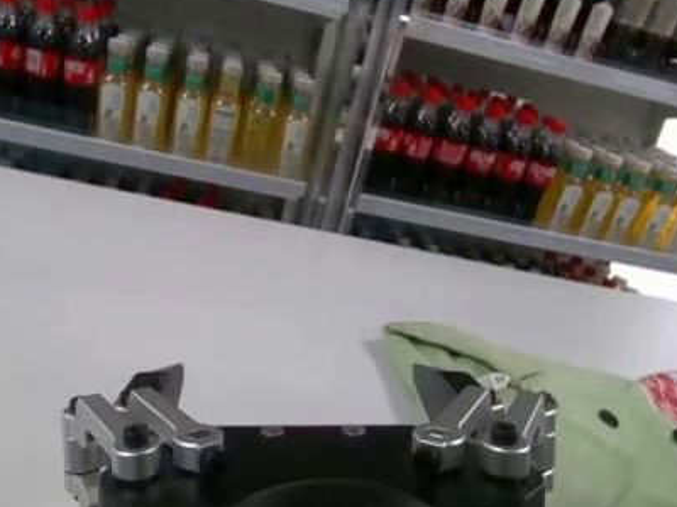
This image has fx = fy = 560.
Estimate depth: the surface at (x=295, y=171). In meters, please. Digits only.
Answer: 1.126
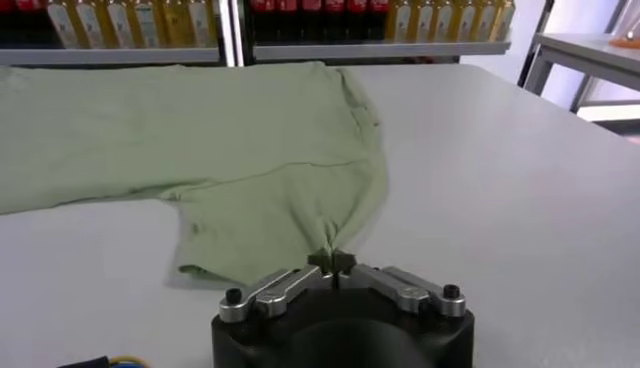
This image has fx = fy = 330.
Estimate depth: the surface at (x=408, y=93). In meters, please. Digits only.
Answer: 0.506
